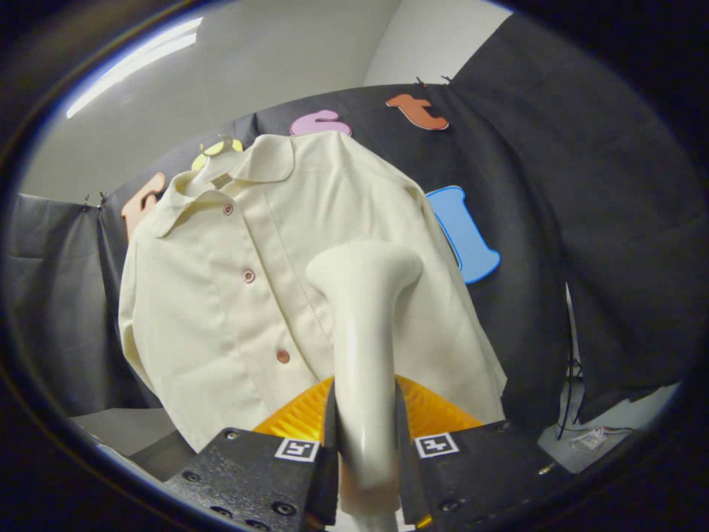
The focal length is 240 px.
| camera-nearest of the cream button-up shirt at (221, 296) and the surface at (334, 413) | the surface at (334, 413) |
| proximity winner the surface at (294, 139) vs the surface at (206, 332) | the surface at (206, 332) |
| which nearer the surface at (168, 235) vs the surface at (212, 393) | the surface at (212, 393) |
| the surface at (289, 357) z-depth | 20.5 cm |
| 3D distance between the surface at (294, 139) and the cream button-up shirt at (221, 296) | 27.8 cm |
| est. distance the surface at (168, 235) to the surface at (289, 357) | 24.1 cm |
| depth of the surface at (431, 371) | 19.9 cm |
